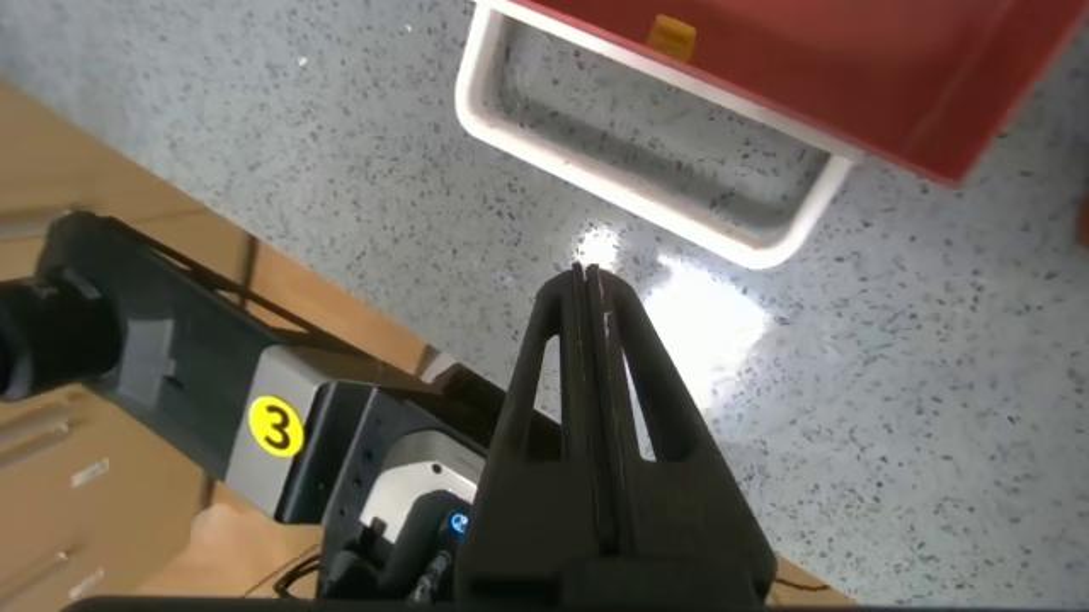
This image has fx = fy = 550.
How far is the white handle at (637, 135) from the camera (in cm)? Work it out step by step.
Actual span ≈ 14.8 cm
Edge pixels: (463, 58), (819, 216)
Span in pixels = √((819 - 463)² + (216 - 58)²) = 389 px
Depth = focal length · actual span / span in pixels = 550 · 14.8 / 389 = 20.9 cm
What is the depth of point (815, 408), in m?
0.247
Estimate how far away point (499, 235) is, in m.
0.277
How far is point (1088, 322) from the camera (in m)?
0.202
